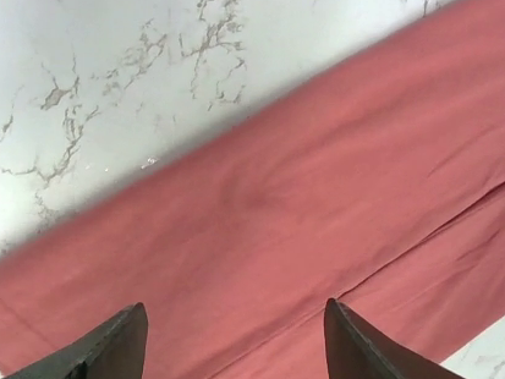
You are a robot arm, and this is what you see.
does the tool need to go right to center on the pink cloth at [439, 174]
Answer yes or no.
yes
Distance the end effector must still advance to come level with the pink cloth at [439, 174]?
15.4 cm
